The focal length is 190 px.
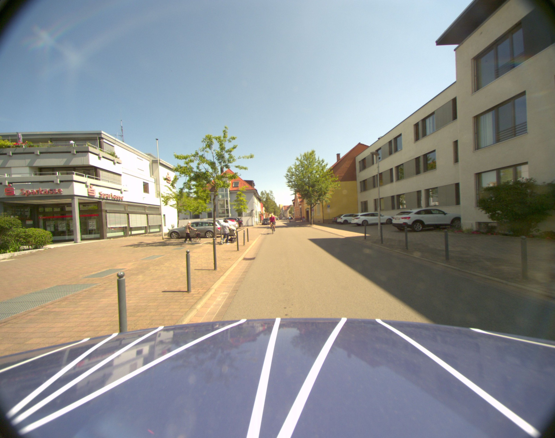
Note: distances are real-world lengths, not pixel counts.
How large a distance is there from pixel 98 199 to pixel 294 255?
1726cm

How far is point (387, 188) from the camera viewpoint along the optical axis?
24293mm

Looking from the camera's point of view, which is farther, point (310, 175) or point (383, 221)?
point (310, 175)

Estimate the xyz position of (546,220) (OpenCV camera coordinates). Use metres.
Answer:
(11.43, -0.04, 8.33)

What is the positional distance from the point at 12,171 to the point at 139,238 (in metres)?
10.2

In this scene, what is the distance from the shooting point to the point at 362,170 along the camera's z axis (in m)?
30.8

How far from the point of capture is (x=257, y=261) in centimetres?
775

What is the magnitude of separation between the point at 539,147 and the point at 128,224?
28.5m

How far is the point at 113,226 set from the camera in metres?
17.2

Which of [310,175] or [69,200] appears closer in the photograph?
[69,200]

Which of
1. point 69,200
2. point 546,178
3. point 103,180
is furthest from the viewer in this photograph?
point 103,180

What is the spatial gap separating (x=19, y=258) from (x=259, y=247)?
1248cm

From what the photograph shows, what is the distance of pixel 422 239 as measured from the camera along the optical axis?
1077 cm

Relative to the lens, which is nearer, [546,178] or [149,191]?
[546,178]

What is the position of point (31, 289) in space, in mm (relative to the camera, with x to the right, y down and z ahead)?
(-6397, 1768, 5052)

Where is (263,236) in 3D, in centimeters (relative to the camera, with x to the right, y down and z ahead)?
(-133, 138, 1763)

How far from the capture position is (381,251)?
28.1 ft

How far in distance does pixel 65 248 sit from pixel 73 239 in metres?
5.51

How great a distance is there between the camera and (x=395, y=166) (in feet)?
73.7

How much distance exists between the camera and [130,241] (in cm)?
1518

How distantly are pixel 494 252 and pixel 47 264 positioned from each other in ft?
57.0

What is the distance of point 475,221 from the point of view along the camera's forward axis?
1131 cm

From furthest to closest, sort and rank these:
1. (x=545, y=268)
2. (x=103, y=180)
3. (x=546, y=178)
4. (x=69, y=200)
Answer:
(x=103, y=180), (x=69, y=200), (x=546, y=178), (x=545, y=268)
